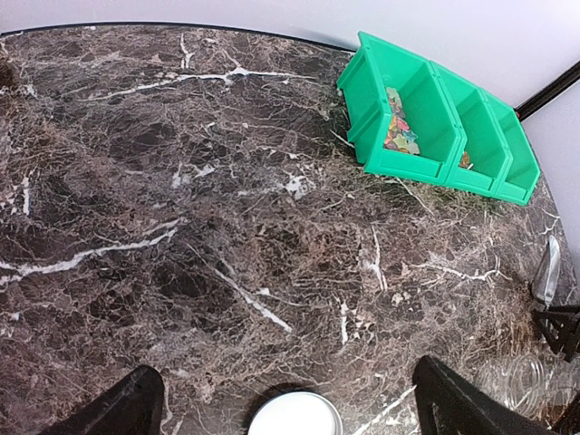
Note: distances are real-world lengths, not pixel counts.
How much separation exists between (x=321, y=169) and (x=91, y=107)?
257 mm

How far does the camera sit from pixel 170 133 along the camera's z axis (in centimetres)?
28.8

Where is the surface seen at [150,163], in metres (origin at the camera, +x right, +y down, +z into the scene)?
(-0.123, -0.052, 0.270)

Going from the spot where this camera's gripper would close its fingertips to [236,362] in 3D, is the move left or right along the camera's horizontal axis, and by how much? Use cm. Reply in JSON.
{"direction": "left", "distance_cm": 4.0}

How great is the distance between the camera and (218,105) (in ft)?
1.047

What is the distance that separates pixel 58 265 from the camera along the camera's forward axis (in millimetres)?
211

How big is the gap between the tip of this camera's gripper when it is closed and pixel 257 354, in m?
0.163

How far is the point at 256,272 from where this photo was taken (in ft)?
0.881

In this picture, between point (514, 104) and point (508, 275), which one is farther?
point (514, 104)

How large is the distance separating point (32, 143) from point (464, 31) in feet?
2.206

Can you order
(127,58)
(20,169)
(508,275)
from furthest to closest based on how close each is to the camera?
(508,275) → (127,58) → (20,169)

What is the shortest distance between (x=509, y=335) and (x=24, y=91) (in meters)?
0.706

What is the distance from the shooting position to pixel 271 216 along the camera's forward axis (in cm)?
29.3

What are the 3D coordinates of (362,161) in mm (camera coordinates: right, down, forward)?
(90, -64, 337)

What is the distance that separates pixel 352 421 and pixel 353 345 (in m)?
0.076

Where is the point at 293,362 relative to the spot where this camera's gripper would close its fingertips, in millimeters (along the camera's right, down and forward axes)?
(7, 70, 157)

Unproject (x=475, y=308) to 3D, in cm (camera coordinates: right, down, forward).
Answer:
(25.3, 11.8, 34.3)

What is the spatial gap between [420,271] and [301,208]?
158mm

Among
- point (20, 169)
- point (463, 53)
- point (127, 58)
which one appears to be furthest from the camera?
point (463, 53)

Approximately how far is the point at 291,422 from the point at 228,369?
7.2 centimetres

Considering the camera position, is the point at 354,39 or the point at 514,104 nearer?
the point at 354,39

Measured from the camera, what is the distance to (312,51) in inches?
16.09

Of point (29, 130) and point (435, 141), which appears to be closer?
point (29, 130)

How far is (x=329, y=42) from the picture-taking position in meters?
0.454

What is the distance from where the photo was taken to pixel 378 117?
0.305m

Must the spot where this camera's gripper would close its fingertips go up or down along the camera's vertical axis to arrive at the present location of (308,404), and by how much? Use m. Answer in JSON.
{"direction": "down", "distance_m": 0.106}

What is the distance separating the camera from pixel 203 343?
0.232 m
